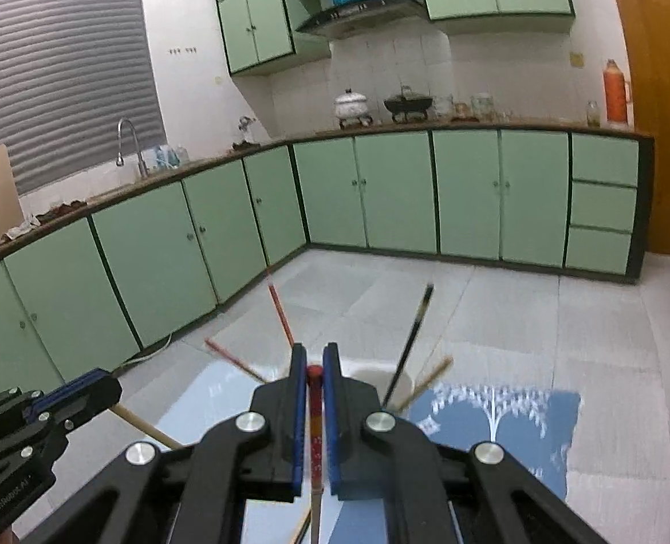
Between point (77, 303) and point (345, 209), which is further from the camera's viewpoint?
point (345, 209)

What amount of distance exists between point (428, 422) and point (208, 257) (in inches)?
60.83

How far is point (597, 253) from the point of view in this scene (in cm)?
145.0

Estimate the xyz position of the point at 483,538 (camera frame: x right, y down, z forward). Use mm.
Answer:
(31, 53, 50)

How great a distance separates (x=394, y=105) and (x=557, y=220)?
1.14 meters

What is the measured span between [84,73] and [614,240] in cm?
305.3

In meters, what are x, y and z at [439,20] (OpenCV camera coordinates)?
(0.574, -1.318, 1.442)

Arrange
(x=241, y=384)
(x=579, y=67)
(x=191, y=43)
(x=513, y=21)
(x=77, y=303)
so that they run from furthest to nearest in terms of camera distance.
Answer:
(x=191, y=43) → (x=579, y=67) → (x=513, y=21) → (x=77, y=303) → (x=241, y=384)

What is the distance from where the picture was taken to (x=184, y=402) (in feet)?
1.74

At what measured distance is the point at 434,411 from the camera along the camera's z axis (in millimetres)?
453

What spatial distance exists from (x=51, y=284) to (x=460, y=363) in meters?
1.66

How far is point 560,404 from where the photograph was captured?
41.8 cm

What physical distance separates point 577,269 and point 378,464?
1968mm

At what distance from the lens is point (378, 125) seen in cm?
198.9

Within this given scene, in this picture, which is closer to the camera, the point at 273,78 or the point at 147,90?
the point at 147,90

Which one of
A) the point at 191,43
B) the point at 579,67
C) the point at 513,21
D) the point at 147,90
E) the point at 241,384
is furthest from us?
the point at 191,43

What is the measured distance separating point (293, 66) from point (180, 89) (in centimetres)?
92.5

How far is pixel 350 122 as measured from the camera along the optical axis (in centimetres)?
217.2

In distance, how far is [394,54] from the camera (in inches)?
80.61

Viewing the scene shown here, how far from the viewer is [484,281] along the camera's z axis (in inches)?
68.49

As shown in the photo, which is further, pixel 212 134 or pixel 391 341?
pixel 212 134

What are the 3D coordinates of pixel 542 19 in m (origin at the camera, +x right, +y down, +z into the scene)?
(1.090, -1.281, 1.208)

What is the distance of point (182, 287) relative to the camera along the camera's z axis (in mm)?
1635
